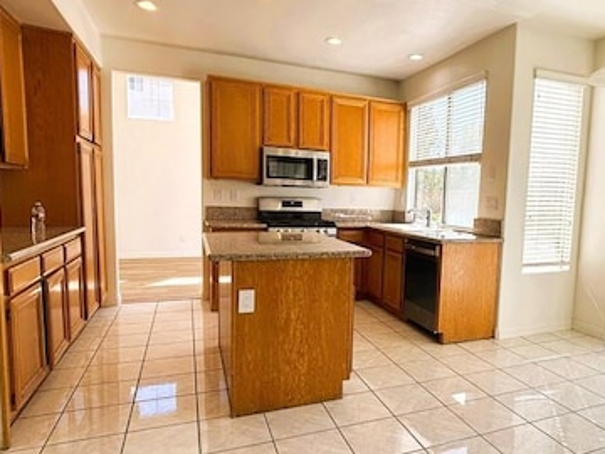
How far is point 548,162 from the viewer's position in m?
3.57

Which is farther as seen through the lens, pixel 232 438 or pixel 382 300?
pixel 382 300

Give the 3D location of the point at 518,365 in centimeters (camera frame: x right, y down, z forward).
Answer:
(163, 104, 302)

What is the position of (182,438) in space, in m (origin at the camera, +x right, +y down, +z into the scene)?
(-0.58, 1.07, 2.32)

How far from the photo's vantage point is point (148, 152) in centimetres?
842

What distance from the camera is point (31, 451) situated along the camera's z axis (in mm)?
2295

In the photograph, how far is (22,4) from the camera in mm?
3273

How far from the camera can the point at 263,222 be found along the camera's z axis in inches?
203

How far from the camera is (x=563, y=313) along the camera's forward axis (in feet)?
12.3

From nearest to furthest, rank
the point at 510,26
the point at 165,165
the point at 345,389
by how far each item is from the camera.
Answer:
the point at 345,389
the point at 510,26
the point at 165,165

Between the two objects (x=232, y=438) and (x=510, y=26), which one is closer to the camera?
(x=232, y=438)

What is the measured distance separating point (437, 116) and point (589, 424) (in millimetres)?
3466

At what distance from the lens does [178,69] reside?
16.1ft

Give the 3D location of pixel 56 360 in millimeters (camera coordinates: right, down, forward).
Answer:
(-1561, 886, 3208)

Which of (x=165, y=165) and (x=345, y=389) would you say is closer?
(x=345, y=389)

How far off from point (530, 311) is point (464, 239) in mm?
976

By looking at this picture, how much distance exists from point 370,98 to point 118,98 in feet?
16.3

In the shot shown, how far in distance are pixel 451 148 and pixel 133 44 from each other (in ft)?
11.0

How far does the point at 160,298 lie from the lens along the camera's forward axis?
529 cm

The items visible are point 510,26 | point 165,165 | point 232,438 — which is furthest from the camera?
point 165,165

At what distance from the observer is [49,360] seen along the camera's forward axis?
3059 millimetres

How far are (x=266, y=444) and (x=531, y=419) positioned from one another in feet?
4.81

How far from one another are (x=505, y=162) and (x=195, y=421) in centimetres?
296
